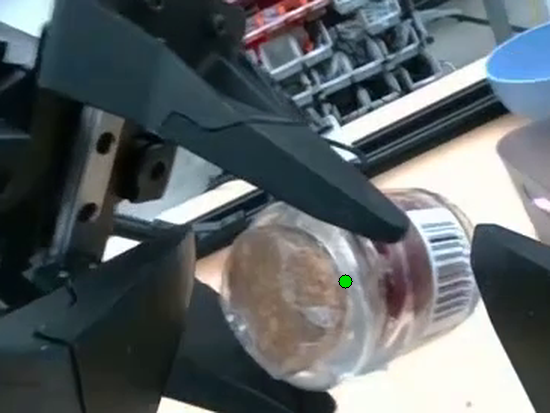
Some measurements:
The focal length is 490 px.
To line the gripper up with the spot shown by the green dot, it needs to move 0.1 centimetres to the right.
